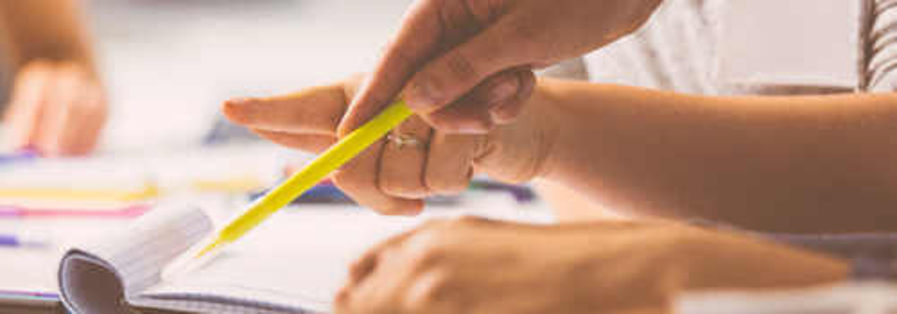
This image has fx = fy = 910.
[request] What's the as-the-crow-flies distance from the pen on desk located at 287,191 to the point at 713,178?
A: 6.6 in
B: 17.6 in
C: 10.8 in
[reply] C
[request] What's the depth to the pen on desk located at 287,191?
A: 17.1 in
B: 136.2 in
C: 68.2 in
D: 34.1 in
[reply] A
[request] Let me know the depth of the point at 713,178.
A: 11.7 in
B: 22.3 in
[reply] B
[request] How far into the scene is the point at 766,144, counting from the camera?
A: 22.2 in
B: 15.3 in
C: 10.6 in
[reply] A
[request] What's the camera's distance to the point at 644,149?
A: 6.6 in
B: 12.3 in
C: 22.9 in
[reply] C
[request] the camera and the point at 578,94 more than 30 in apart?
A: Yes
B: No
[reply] B
